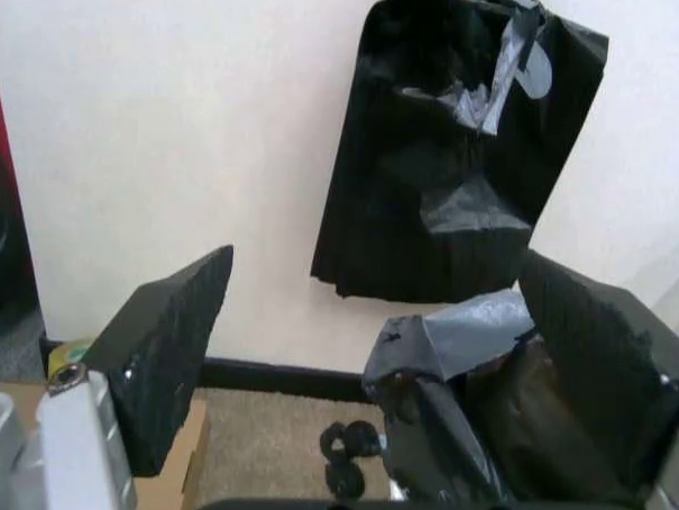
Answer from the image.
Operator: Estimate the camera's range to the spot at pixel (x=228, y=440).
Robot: Looks like 23.8 inches.
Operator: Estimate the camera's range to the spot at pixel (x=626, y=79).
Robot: Looks like 20.4 inches.
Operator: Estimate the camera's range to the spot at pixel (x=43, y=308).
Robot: Looks like 23.0 inches.
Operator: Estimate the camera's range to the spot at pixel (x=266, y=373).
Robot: Looks like 26.4 inches.
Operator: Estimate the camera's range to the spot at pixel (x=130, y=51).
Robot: Looks like 18.2 inches.
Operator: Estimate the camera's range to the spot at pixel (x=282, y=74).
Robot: Looks like 19.1 inches.
